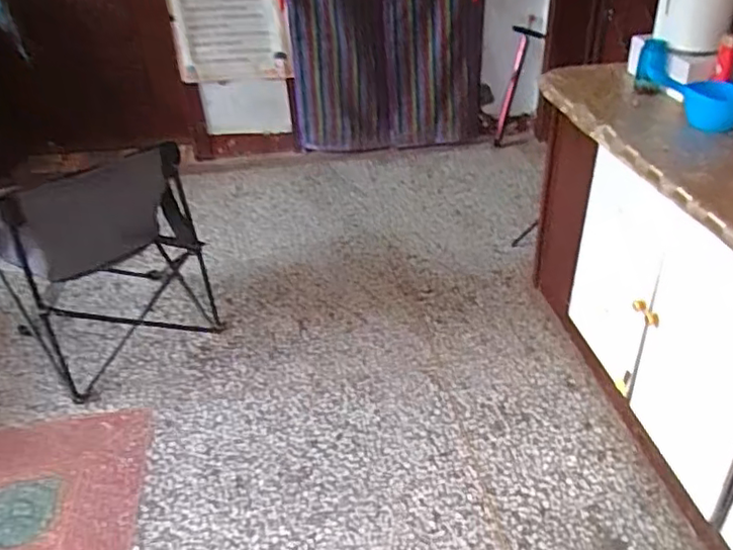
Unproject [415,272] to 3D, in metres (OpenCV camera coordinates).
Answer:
(0.172, -0.010, 2.153)

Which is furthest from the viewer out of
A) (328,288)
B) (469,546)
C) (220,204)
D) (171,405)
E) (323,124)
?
(323,124)

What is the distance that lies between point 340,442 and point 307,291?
0.60 m

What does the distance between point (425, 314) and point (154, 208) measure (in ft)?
2.79

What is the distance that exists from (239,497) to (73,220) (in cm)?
86.3

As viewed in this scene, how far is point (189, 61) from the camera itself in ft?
7.61

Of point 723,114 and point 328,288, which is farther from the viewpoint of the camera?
point 328,288

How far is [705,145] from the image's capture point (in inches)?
54.04

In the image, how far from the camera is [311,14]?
242.2cm

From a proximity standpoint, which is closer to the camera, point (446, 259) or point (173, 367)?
point (173, 367)

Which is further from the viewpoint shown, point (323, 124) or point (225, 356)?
point (323, 124)

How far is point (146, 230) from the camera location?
5.843ft

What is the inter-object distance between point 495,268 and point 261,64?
3.900 feet

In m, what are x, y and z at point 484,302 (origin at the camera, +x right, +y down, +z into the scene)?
(0.394, 0.091, 2.037)

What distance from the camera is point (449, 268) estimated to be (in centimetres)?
218.7

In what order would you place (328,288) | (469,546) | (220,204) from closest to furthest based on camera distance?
(469,546)
(328,288)
(220,204)

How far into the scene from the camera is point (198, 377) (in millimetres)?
1786

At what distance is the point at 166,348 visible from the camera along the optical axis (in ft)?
6.11

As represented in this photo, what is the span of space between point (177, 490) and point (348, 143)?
170.3 centimetres

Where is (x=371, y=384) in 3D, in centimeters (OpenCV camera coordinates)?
(1.9, 30.5, 175.9)

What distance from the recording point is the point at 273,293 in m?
2.07

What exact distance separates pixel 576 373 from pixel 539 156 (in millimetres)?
1373

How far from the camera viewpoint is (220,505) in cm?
149.2
